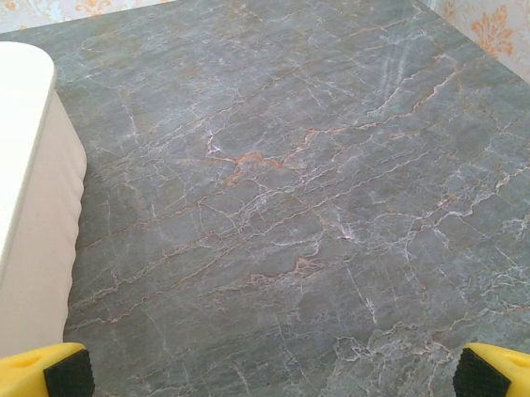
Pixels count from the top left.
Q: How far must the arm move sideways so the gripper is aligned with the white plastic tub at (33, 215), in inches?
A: 3.7 in to the left
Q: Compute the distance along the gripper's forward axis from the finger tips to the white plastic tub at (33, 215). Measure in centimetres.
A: 6.0 cm
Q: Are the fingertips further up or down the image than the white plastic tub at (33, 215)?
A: down
